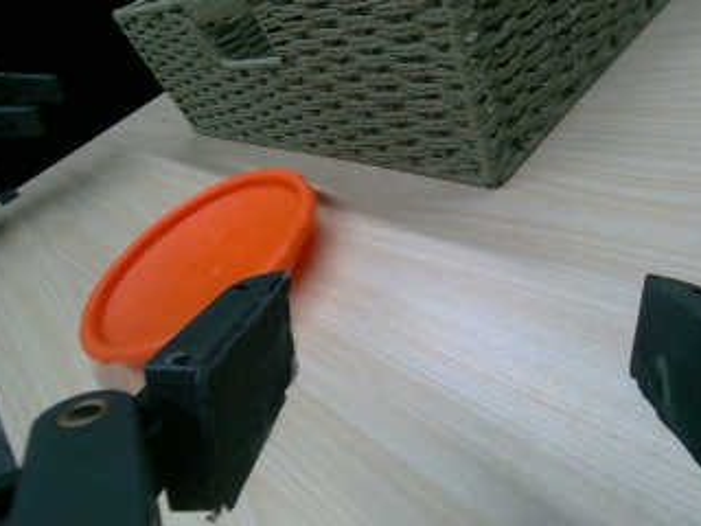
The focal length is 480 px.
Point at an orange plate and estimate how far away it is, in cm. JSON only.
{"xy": [233, 235], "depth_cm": 30.0}
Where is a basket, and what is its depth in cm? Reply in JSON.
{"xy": [417, 86], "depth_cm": 23.8}
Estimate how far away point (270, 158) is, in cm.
38.4
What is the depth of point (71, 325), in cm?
31.0
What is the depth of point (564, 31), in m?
0.26
